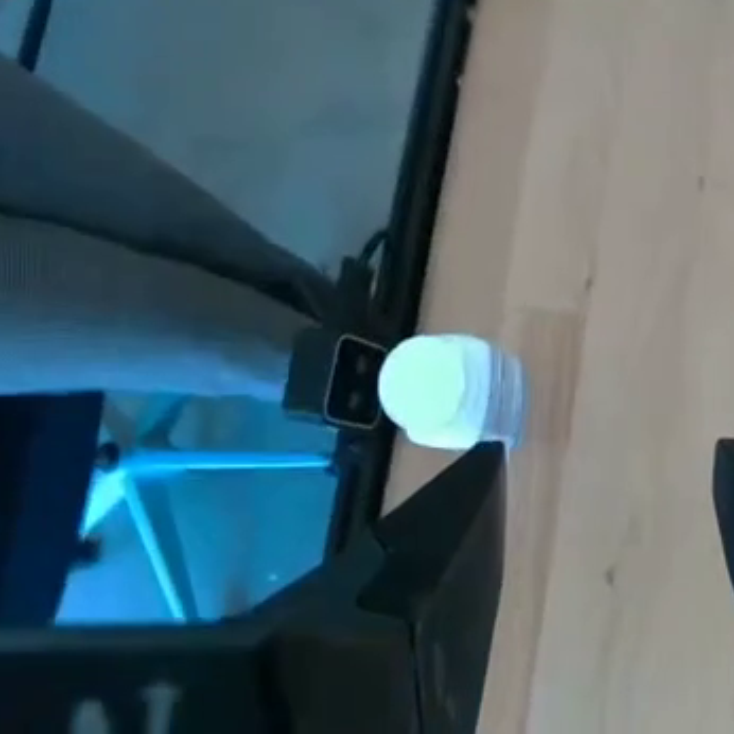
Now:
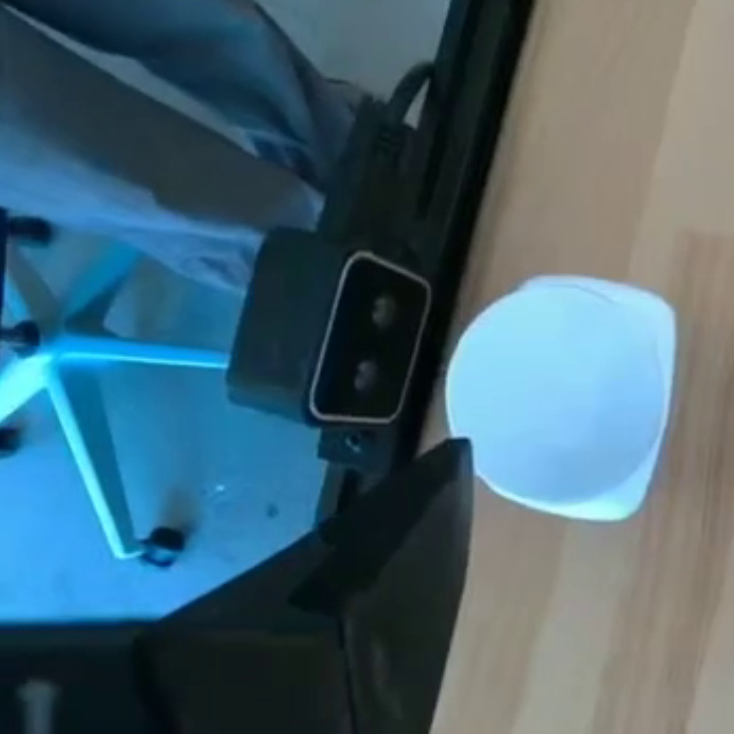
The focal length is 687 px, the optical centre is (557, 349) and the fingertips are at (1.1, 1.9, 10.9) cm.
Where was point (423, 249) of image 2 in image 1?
[385, 334]
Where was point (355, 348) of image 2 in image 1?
[347, 386]
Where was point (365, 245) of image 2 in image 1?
[349, 331]
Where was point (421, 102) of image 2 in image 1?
[380, 253]
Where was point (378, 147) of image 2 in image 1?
[357, 282]
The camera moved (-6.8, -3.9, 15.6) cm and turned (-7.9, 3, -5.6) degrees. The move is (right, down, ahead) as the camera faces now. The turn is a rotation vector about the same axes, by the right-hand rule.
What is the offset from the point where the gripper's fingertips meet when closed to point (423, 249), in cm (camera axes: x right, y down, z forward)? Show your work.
Match in image 1: (385, 334)
Lens distortion: small
Without the rotation = (385, 334) rotated by (7.9, -3, 5.6) degrees = (351, 218)
Parallax in x = 351 - 423 = -72 px
Pixels from centre = 351 - 557 = -206 px
Depth = (focal length × move right - pixels from centre × move ahead) / parallax = (687 × (-6.8) - (-206) × 15.6) / (-72) = (-4671.6 - (-3213.6)) / (-72) = -1458 / (-72) = 20.2 cm
Right of the camera = (x - centre x) × depth / focal length = (423 - 557) × 20.2 / 687 = -3.9 cm
Down from the camera = (y - centre y) × depth / focal length = (249 - 349) × 20.2 / 687 = -2.9 cm
Offset = (right, down, depth) - fingertips = (-3.9, -2.9, 20.2) - (1.1, 1.9, 10.9) = (-5.0, -4.8, 9.3) cm
Between the fingers? no
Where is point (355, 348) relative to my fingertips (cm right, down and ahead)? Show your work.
Match in image 1: (347, 386)
Lens distortion: small
Without the rotation = (347, 386) rotated by (7.9, -3, 5.6) degrees = (308, 268)
Parallax in y = 268 - 348 = -80 px
Pixels from centre = 268 - 349 = -81 px
Depth = (focal length × move down - pixels from centre × move ahead) / parallax = (687 × (-3.9) - (-81) × 15.6) / (-80) = (-2679.3 - (-1263.6)) / (-80) = -1415.7 / (-80) = 17.7 cm
Right of the camera = (x - centre x) × depth / focal length = (355 - 557) × 17.7 / 687 = -5.2 cm
Down from the camera = (y - centre y) × depth / focal length = (348 - 349) × 17.7 / 687 = 0.0 cm
Offset = (right, down, depth) - fingertips = (-5.2, 0.0, 17.7) - (1.1, 1.9, 10.9) = (-6.3, -1.9, 6.8) cm
Between the fingers? no
